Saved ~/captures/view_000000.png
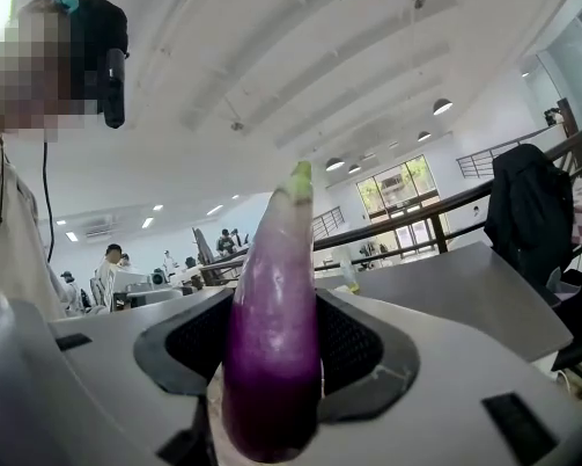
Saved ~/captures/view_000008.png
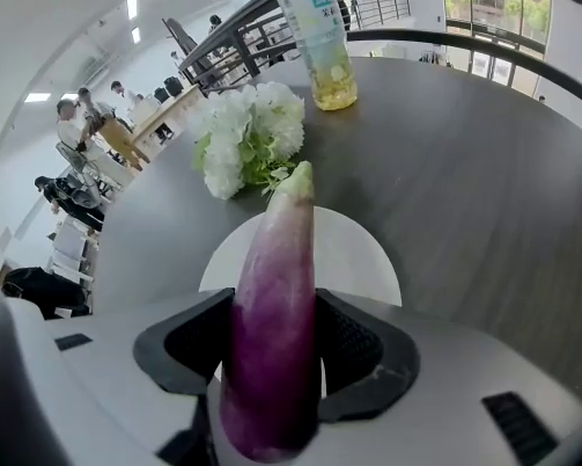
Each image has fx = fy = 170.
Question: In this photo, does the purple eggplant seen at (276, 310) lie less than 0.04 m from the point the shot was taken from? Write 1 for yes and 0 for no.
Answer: 0

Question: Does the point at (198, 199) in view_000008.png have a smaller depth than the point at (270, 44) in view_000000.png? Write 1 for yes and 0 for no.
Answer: 1

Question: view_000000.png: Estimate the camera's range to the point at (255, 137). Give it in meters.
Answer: 4.13 m

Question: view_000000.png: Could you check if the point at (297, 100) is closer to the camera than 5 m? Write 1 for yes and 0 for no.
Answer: 1

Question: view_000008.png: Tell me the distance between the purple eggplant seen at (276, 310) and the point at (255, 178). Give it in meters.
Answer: 0.14 m

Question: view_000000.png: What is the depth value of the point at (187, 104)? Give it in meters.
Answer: 2.09 m

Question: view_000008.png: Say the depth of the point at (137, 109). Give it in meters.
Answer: 1.28 m

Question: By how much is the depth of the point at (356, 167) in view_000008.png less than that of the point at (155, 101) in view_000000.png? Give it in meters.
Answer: 1.57 m

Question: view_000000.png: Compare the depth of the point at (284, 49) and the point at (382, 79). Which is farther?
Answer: the point at (382, 79)

